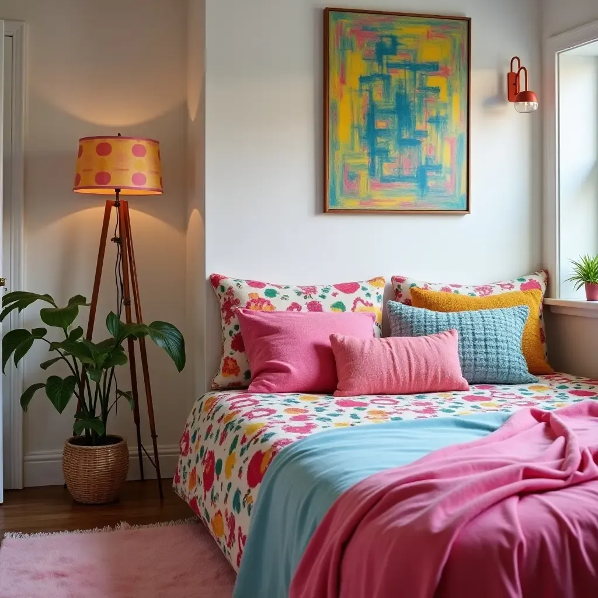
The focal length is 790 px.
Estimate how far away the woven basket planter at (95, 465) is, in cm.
324.2
